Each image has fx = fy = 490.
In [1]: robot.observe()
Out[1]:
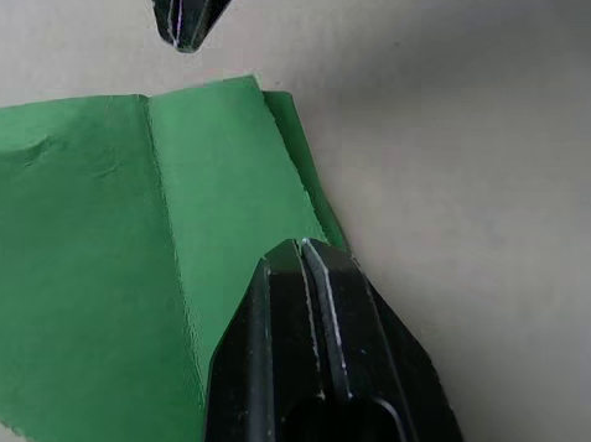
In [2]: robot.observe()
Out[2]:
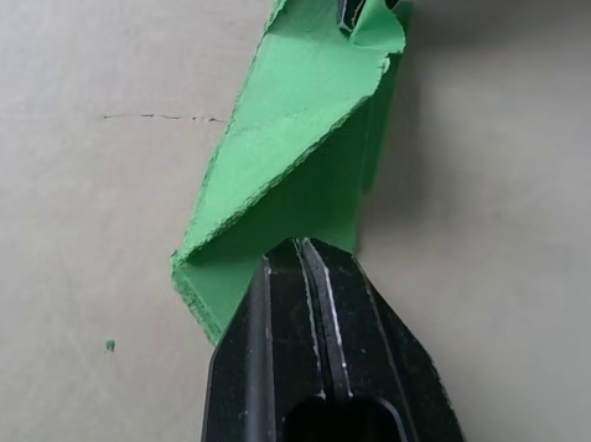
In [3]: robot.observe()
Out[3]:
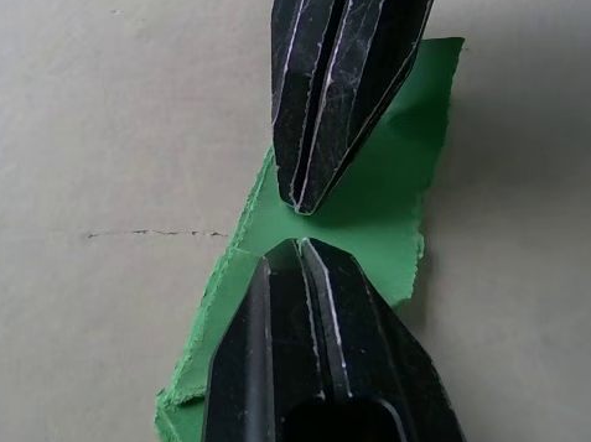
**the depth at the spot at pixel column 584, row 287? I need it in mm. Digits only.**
113

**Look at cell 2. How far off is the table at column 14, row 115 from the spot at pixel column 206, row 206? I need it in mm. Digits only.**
63

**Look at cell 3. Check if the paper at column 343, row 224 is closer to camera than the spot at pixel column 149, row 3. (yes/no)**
Yes.

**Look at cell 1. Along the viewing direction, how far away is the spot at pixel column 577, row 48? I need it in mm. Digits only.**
158

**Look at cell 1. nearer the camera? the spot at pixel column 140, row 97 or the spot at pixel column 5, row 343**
spot at pixel column 5, row 343

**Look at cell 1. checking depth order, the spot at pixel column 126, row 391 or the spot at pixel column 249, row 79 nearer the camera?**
spot at pixel column 126, row 391

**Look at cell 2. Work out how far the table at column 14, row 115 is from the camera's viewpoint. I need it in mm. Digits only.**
127

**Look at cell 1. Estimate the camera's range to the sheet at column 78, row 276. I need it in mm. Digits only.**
102

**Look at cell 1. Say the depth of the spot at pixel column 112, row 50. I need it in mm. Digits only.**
154

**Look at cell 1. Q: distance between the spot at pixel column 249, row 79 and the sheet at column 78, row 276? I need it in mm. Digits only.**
74

